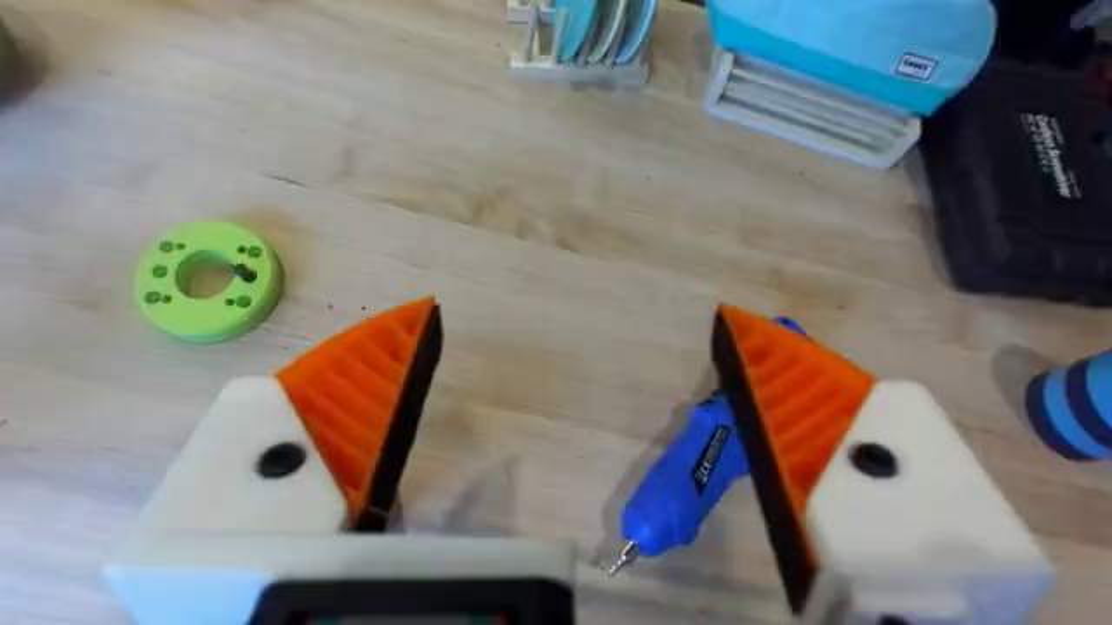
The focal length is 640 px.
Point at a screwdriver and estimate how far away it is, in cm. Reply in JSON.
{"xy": [701, 466], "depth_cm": 40.8}
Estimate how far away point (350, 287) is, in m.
0.466
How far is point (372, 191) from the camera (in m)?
0.501
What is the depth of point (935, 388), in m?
0.508
